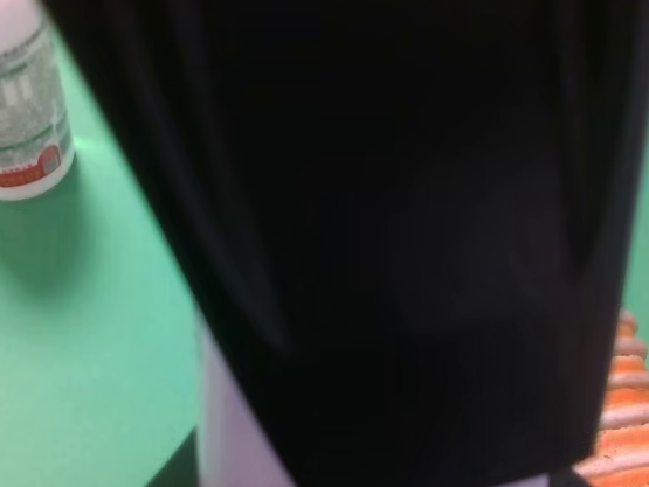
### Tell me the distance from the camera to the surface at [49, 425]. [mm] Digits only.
286

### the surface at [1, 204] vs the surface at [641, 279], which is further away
surface at [641, 279]

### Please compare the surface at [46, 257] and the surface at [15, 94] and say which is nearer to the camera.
surface at [15, 94]

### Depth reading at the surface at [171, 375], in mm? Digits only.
307

